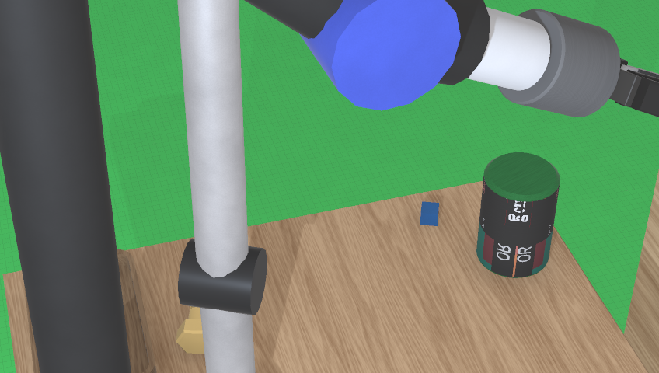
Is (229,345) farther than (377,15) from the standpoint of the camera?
Yes

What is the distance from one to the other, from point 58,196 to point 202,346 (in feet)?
1.607

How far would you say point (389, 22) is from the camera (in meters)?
0.689

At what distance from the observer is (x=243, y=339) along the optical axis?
3.430 feet

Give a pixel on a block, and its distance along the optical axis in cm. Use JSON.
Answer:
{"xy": [429, 214], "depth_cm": 132.7}

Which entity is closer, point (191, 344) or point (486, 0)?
point (191, 344)

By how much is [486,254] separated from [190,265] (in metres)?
0.383

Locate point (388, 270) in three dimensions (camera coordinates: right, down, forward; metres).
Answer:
(0.060, 0.086, 1.285)

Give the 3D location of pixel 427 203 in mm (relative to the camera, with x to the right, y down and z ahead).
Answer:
(104, 18, 1340)

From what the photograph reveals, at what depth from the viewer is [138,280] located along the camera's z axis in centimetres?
127.6

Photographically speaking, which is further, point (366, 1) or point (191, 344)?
point (191, 344)

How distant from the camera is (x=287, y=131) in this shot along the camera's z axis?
105.19 inches

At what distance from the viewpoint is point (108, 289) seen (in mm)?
789

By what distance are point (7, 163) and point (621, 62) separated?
44.7 centimetres

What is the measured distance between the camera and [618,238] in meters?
2.411

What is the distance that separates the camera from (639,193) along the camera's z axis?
2512mm

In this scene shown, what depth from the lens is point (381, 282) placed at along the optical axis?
1.272 m

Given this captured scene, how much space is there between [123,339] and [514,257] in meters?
0.530
